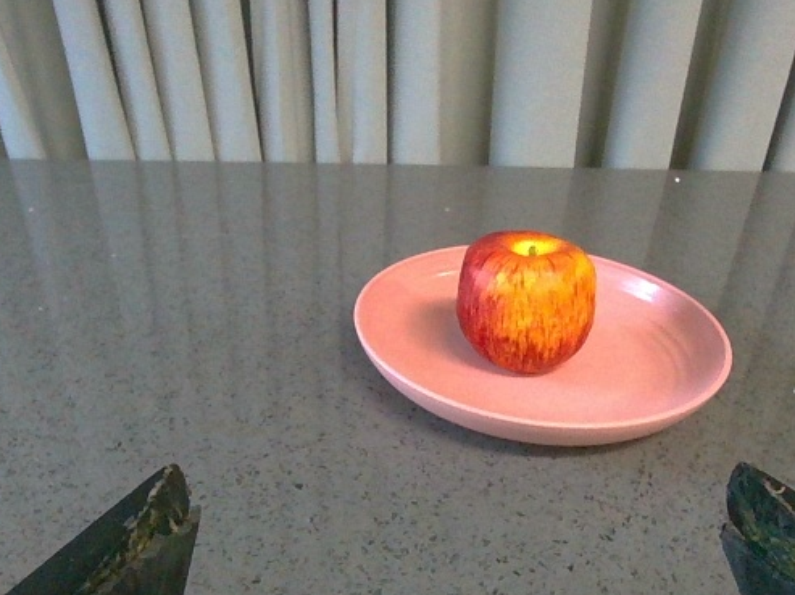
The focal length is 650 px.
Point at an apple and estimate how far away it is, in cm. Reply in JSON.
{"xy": [526, 289], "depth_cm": 30.0}
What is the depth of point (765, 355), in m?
0.371
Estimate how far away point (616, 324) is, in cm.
38.0
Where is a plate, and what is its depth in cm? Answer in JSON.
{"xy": [655, 357], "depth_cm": 34.8}
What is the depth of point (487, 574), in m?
0.230
